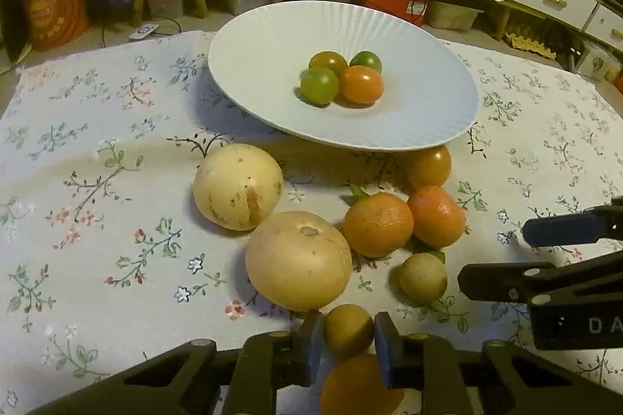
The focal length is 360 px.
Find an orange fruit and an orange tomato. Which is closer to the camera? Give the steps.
Orange fruit: at (358, 388), depth ≈ 13.5 cm
Orange tomato: at (428, 166), depth ≈ 22.3 cm
Depths: 13.5 < 22.3
Closer to the camera: orange fruit
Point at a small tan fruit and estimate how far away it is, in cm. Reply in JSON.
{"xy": [348, 330], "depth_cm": 15.6}
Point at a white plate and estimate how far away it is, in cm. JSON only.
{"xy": [262, 53], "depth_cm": 25.4}
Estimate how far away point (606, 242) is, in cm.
24.7
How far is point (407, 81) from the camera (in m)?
0.28
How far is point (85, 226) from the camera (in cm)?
17.3
